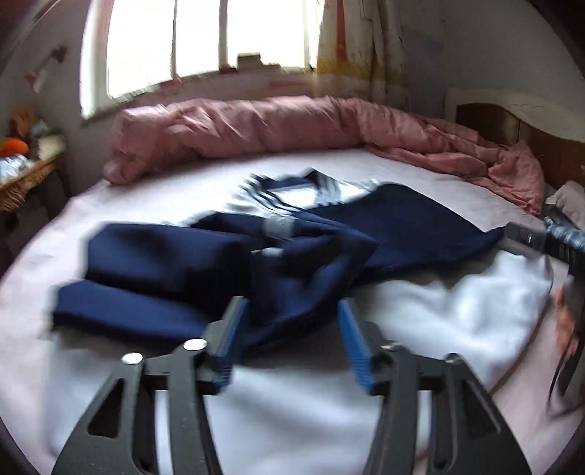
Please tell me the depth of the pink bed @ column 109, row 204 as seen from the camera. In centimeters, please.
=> 43.0 centimeters.
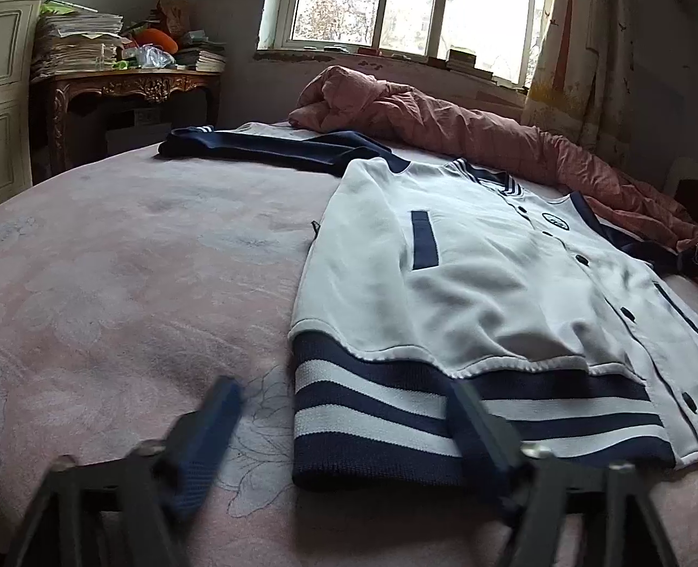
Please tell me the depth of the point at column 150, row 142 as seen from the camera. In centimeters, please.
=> 120.0 centimeters.
